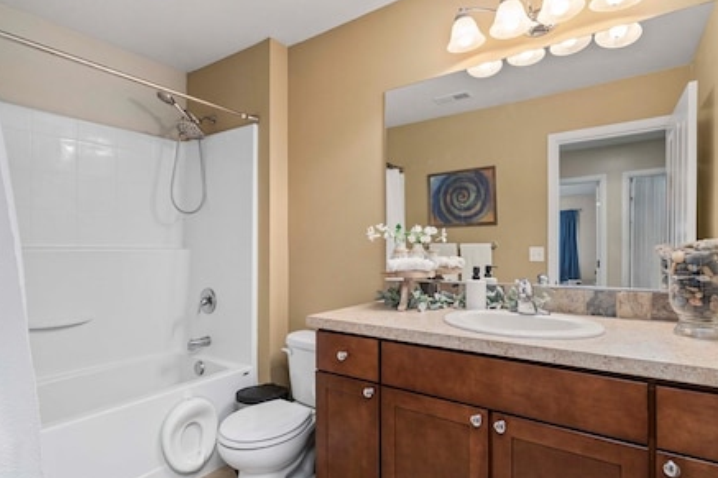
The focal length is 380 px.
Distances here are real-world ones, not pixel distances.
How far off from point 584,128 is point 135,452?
95.6 inches

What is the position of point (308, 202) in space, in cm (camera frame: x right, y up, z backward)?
(-29, 21, -234)

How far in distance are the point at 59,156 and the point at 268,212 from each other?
1.23 metres

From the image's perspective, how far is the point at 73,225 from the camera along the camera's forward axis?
7.89ft

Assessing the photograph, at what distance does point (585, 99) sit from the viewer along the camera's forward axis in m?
1.46

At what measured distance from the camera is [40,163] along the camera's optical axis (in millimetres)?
2293

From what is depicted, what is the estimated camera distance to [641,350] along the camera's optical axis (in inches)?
36.1

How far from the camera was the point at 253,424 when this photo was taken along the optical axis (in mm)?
1749

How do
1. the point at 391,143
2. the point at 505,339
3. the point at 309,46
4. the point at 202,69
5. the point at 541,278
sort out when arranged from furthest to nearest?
the point at 202,69 → the point at 309,46 → the point at 391,143 → the point at 541,278 → the point at 505,339

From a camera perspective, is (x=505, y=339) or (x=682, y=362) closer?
(x=682, y=362)

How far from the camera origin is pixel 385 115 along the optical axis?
1992 millimetres

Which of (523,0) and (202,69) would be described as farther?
(202,69)

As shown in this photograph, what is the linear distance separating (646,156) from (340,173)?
1422mm

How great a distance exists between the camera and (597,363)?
91 centimetres

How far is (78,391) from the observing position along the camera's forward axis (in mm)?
2285

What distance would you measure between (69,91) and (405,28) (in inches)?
78.9

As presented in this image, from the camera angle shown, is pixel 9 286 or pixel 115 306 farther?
pixel 115 306

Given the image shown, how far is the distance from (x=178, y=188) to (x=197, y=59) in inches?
34.9

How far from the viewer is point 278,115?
240 centimetres

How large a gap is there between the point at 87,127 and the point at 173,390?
5.48 ft

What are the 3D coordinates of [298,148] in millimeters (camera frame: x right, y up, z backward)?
(-354, 548, -2384)

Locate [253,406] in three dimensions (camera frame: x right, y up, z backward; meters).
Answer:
(-0.52, -0.85, -1.97)

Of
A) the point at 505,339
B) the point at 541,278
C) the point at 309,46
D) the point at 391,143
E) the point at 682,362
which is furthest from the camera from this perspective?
the point at 309,46
